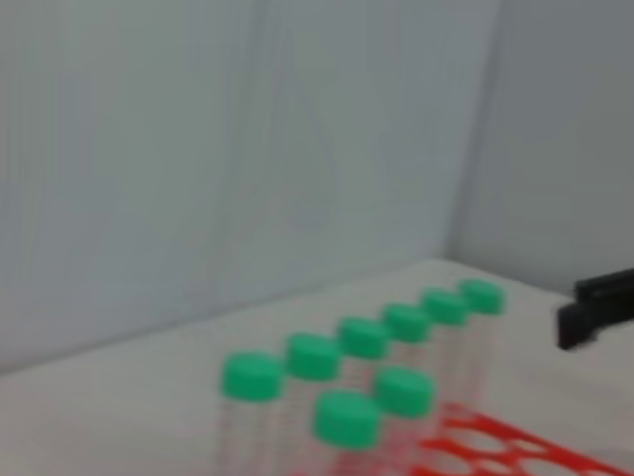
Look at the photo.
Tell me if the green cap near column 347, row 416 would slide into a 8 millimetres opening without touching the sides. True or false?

False

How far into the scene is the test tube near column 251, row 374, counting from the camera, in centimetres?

33.9 centimetres

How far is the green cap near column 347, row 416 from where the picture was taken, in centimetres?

31.6 centimetres

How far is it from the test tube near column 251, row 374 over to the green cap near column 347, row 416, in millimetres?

37 millimetres

